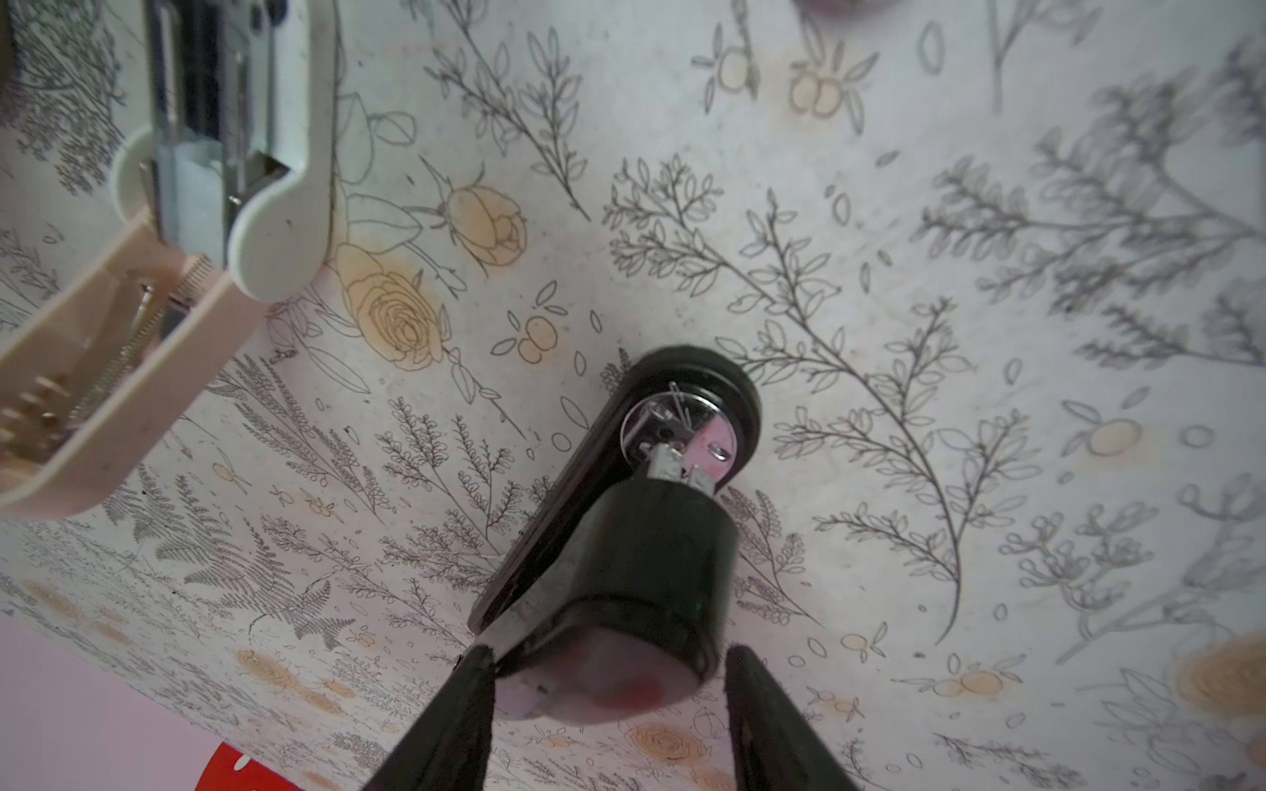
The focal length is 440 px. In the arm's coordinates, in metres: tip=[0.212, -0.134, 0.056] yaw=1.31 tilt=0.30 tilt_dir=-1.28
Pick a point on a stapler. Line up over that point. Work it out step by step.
Stapler: at (657, 457)
Going straight down, the gripper lands at: (652, 493)
Offset right in the image ≈ 0.003 m
Offset up in the image ≈ 0.026 m
Image right, in the arm's axes = (cos(yaw), sin(yaw)) = (cos(1.31), sin(1.31)) = (0.258, 0.966)
Image up, in the arm's axes = (-sin(yaw), cos(yaw)) = (-0.966, 0.258)
Move = offset right × image right + offset up × image up = 0.003 × (0.258, 0.966) + 0.026 × (-0.966, 0.258) = (-0.024, 0.010) m
Goal = tip + move = (0.212, -0.134) + (-0.024, 0.010) = (0.188, -0.124) m
Length of the move = √((-0.024)² + 0.010²) = 0.026 m
Lined up before moving (within 0.02 m)? 0.026 ≥ 0.02, so no
